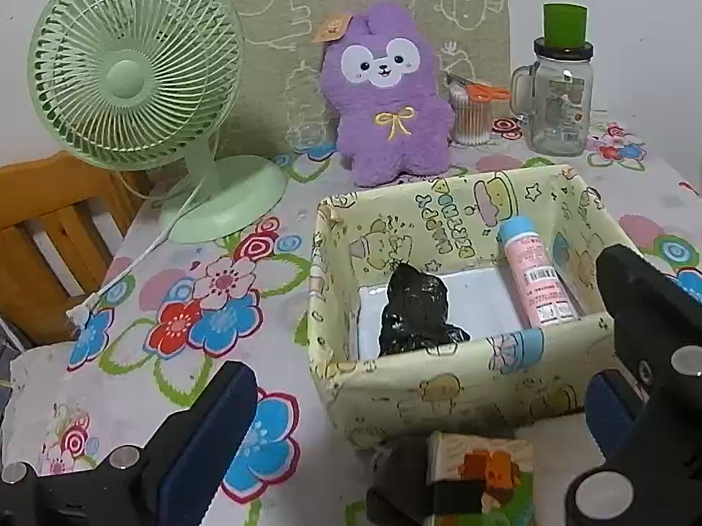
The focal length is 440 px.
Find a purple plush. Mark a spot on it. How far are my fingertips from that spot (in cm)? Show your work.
Where the fingertips would meet: pixel (416, 360), depth ≈ 13.1 cm
Purple plush: pixel (379, 73), depth ≈ 47.0 cm
Ahead = object depth - fingertip depth = 47.0 - 13.1 = 33.9 cm
Right of the fingertips ≈ -4.3 cm
Down from the fingertips ≈ -23.0 cm
Distance = √(ahead² + right² + down²) = √(33.9² + (-4.3)² + (-23.0)²) = 41.2 cm
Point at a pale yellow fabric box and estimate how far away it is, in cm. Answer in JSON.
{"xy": [522, 376], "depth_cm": 21.9}
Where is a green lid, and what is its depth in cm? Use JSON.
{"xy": [566, 21], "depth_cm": 43.3}
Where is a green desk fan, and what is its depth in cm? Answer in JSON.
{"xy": [136, 47], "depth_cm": 28.6}
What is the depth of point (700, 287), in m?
0.340
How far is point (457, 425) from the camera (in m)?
0.244
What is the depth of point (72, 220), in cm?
55.7
